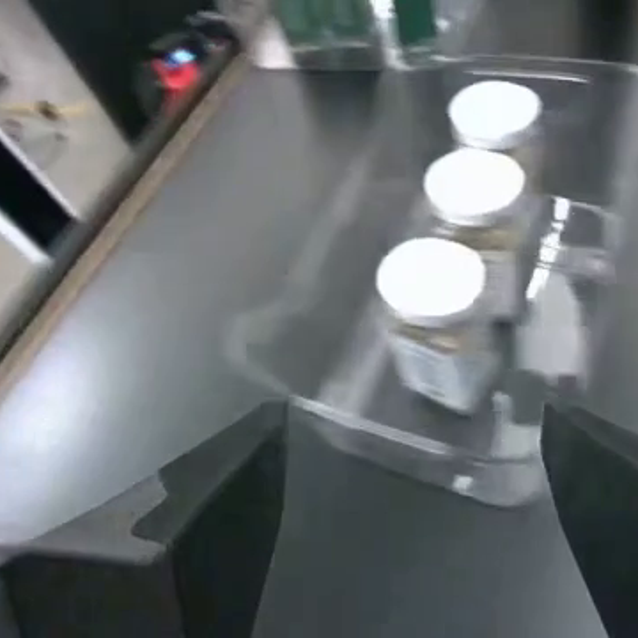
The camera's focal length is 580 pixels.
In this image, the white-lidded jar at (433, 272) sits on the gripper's right.
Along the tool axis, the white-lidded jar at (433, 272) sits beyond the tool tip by 17.2 centimetres.
